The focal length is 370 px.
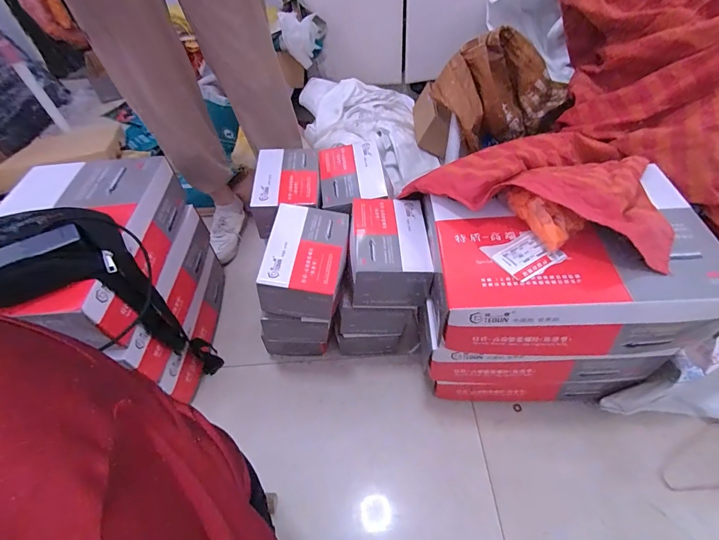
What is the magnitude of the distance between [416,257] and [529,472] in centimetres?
47.9

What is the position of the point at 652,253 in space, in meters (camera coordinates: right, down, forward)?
(0.395, -0.022, 0.505)

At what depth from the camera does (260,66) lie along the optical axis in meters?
0.806

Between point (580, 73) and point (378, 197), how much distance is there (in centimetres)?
51.4

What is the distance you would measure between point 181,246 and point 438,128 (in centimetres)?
77.4

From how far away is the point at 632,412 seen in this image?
0.720 metres

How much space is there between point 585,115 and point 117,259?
0.889 metres

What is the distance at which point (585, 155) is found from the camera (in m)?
0.675

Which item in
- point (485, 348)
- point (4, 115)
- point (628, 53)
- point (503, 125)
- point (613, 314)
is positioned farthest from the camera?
point (4, 115)

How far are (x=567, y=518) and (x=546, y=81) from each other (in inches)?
34.07

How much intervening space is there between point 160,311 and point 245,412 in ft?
0.994

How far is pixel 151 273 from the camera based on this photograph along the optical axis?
0.683m

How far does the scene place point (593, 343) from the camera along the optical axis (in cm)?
53.8

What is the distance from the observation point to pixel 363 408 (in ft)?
2.675

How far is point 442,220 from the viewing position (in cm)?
60.9

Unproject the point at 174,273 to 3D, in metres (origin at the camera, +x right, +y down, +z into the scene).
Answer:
(-0.378, 0.007, 0.765)

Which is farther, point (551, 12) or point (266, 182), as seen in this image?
point (551, 12)

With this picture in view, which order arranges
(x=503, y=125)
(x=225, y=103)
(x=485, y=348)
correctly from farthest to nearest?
(x=225, y=103), (x=503, y=125), (x=485, y=348)

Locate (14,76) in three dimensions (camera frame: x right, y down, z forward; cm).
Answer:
(-118.3, -66.1, 128.3)

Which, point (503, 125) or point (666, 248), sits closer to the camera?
point (666, 248)

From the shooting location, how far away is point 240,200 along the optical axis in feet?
3.838

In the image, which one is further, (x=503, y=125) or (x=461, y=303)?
(x=503, y=125)

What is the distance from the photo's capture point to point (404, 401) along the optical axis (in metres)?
0.809
